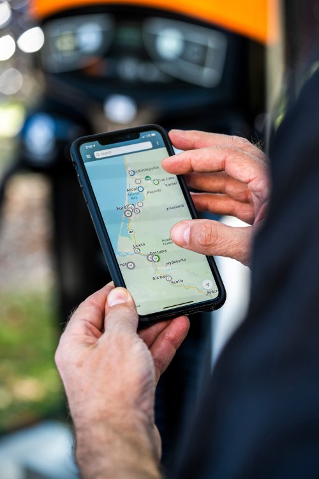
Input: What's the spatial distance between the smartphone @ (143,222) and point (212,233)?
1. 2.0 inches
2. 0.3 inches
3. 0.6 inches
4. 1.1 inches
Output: 1. 2.0 inches
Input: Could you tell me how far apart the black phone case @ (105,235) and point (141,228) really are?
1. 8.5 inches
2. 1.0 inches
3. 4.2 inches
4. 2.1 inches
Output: 2. 1.0 inches
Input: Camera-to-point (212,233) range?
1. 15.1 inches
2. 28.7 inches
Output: 2. 28.7 inches
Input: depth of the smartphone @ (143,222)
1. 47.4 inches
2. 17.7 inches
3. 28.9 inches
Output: 3. 28.9 inches
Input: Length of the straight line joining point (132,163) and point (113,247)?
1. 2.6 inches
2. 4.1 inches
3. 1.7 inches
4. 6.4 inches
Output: 1. 2.6 inches
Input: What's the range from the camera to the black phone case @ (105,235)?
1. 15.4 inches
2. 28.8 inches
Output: 2. 28.8 inches
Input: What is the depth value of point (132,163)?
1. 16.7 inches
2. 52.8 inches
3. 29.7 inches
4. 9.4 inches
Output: 3. 29.7 inches
